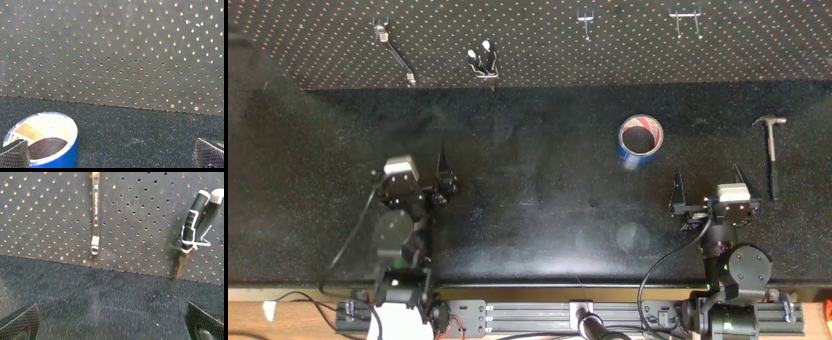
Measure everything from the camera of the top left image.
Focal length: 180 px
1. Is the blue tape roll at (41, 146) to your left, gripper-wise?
yes
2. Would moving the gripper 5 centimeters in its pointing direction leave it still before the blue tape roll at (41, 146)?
yes
